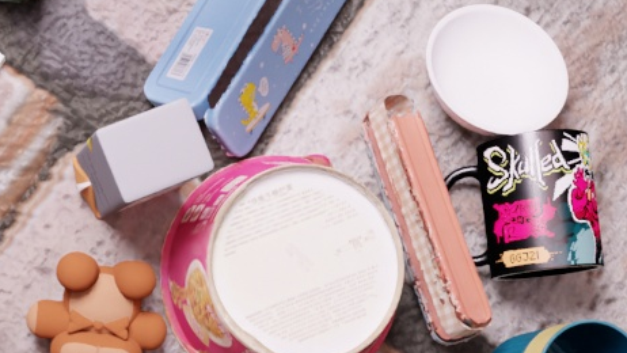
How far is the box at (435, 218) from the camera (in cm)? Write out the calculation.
Opposite edges: (381, 101), (468, 339)
Actual size ≈ 18.4 cm
Size in pixels = √((468 − 381)² + (339 − 101)²) = 253 px
Focal length ≈ 1250 px
Distance from the camera = focal length × actual size / size in pixels = 1250 × 18.4 / 253 = 90.9 cm
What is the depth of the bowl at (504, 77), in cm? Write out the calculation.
Opposite edges: (426, 67), (567, 67)
Actual size ≈ 10.6 cm
Size in pixels = 567 − 426 = 141 px
Distance from the camera = focal length × actual size / size in pixels = 1250 × 10.6 / 141 = 94.0 cm
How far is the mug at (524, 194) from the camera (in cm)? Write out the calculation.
Opposite edges: (446, 186), (595, 186)
Actual size ≈ 11.0 cm
Size in pixels = 595 − 446 = 149 px
Distance from the camera = focal length × actual size / size in pixels = 1250 × 11.0 / 149 = 92.3 cm
